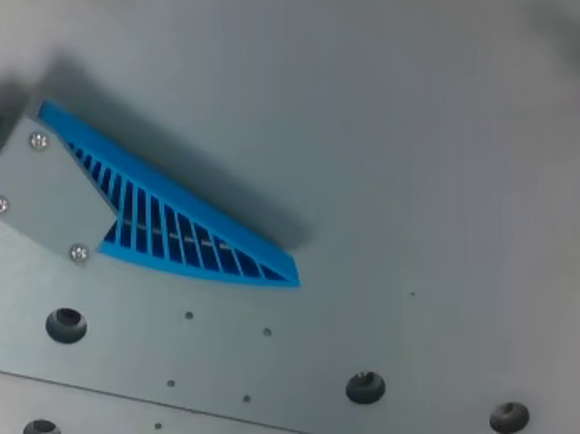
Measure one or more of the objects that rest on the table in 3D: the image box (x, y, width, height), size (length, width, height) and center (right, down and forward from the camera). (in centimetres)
- blue finned gripper finger: [37, 101, 263, 187]; [11.8, 3.4, 3.4]; [-5.4, -0.1, 41.0] cm

